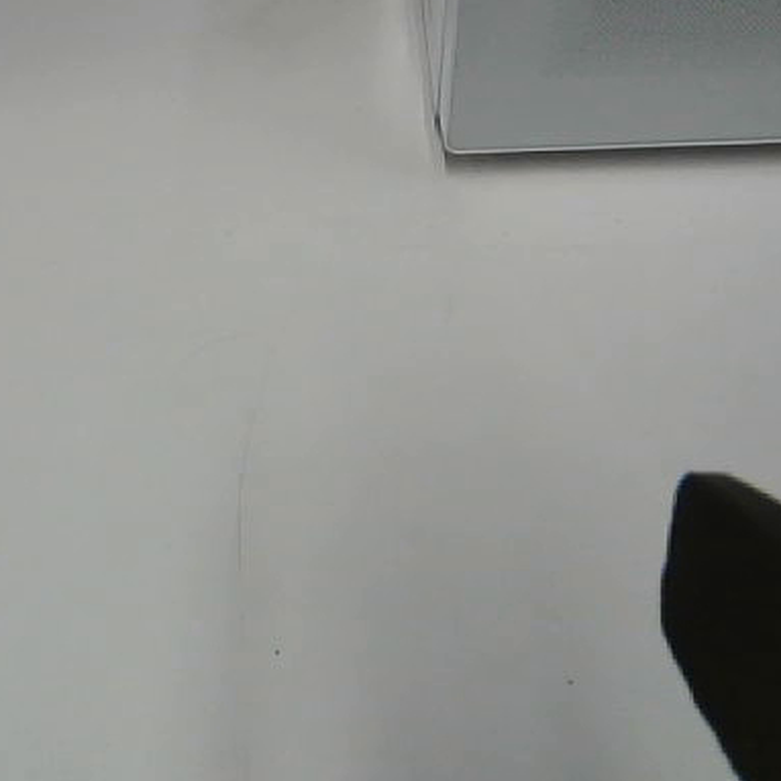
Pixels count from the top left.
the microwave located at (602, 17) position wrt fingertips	Right by 15.9 cm, then up by 4.2 cm, then forward by 37.9 cm
